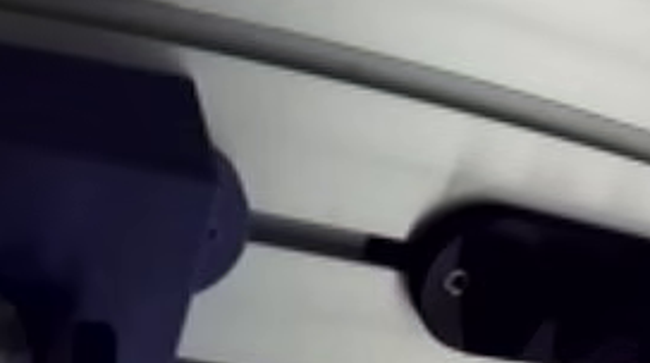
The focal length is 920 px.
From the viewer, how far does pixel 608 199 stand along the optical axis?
0.888 ft

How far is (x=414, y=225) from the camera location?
260mm

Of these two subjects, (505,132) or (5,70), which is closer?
(5,70)

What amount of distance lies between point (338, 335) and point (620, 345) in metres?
0.084

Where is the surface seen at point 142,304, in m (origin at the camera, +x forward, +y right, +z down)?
(0.174, -0.035, 0.024)

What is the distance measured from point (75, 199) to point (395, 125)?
0.351 feet

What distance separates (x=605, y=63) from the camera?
253 mm

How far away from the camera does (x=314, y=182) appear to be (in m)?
0.249

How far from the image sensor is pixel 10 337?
164 mm

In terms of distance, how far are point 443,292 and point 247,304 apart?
0.056 m

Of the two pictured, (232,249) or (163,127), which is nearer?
(163,127)

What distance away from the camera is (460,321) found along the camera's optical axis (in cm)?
26.2

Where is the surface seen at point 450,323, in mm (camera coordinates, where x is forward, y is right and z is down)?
(263, 37, 40)

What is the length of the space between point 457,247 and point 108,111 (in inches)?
4.36

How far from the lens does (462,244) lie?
256 mm

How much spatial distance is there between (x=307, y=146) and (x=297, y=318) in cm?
5.3

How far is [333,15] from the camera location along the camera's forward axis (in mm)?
232

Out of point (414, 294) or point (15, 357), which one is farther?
point (414, 294)

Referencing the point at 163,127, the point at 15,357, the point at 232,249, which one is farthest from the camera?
the point at 232,249

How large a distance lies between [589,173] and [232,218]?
0.108 metres

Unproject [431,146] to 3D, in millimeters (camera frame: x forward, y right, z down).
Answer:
(252, 29, -10)

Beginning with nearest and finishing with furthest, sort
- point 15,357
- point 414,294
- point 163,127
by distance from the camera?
point 15,357, point 163,127, point 414,294

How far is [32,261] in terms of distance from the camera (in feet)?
0.545
